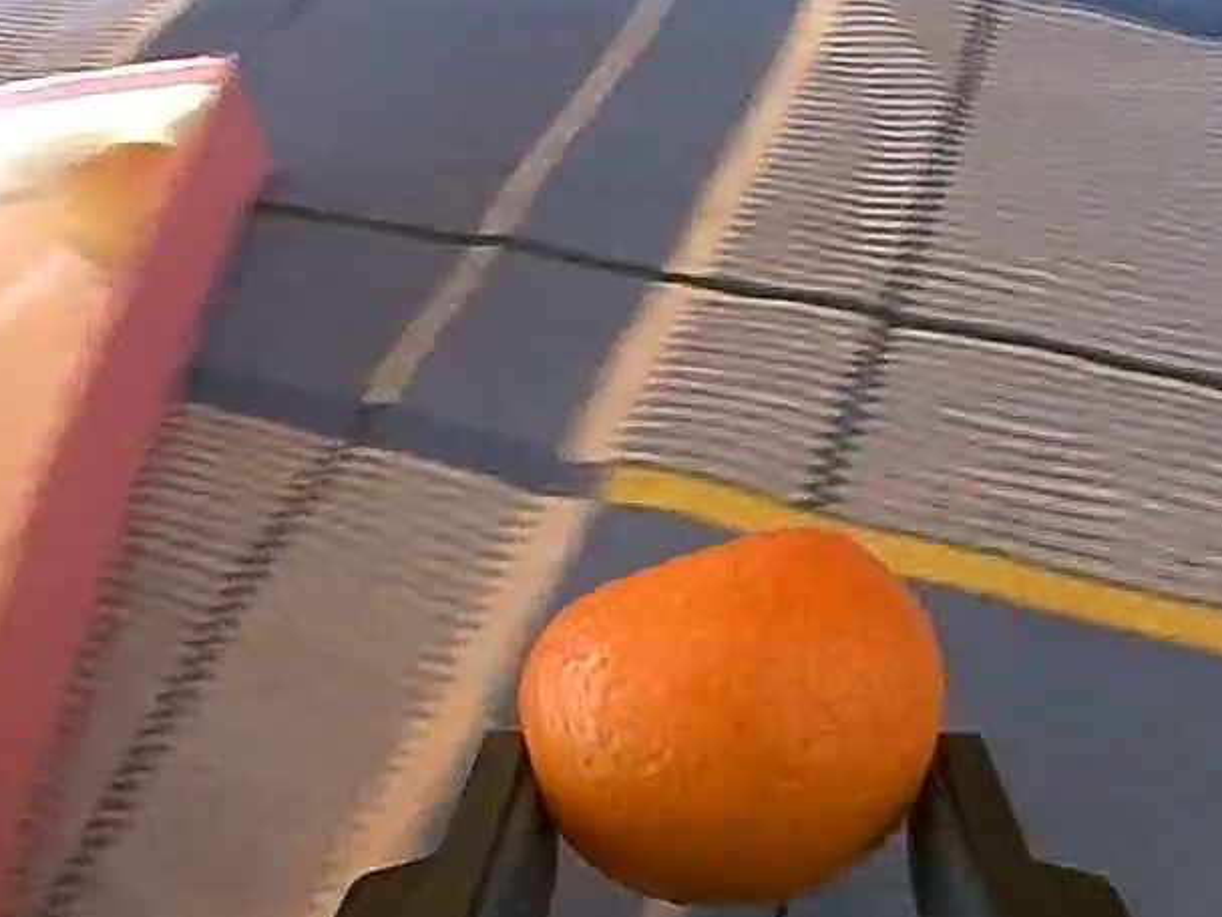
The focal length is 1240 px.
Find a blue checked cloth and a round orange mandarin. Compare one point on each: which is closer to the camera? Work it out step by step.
Blue checked cloth: pixel (1160, 278), depth ≈ 20.7 cm
Round orange mandarin: pixel (734, 710), depth ≈ 10.6 cm
Comparison: 10.6 < 20.7
Closer to the camera: round orange mandarin
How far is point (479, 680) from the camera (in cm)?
16.6
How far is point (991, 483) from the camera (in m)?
0.182
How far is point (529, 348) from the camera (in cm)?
20.8
